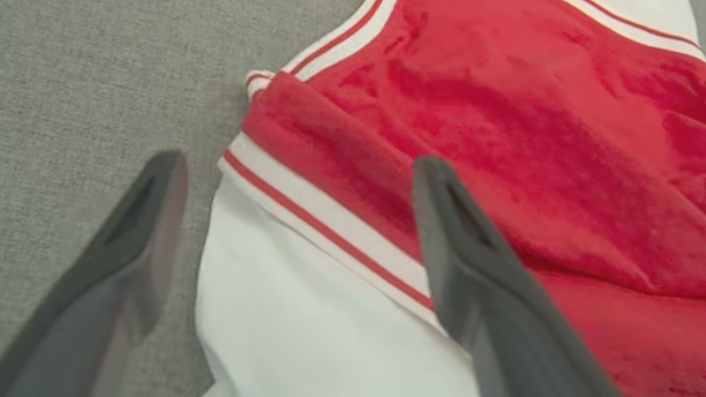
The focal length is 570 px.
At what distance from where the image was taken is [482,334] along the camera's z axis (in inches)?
3.27

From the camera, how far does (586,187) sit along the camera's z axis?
260 mm

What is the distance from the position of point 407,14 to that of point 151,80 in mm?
140

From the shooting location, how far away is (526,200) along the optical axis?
10.00 inches

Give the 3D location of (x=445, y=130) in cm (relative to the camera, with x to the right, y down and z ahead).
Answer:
(4.1, -3.1, 25.7)

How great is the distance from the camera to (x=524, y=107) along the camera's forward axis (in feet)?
0.859

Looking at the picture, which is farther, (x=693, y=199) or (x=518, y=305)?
(x=693, y=199)

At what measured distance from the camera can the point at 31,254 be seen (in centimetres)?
17.6

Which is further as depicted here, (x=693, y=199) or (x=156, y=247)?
(x=693, y=199)

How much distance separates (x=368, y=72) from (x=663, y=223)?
14.3 centimetres

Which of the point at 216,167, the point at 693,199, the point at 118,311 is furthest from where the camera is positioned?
the point at 693,199

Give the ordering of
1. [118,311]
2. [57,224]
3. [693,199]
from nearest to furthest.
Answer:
1. [118,311]
2. [57,224]
3. [693,199]

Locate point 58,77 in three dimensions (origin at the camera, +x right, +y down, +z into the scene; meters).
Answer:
(-0.115, -0.047, 0.204)

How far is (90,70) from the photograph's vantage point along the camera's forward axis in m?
0.211

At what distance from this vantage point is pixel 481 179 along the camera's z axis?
0.825 feet

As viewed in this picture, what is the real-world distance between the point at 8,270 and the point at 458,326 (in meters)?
0.150

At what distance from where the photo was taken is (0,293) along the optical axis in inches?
6.62

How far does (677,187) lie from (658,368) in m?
0.091

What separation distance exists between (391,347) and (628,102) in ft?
0.656

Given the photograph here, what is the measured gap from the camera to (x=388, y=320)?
21.0 cm

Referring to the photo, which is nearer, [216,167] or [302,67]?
[216,167]

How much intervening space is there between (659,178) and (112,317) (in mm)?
253

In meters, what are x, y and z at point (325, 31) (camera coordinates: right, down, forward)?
(-0.013, -0.082, 0.269)
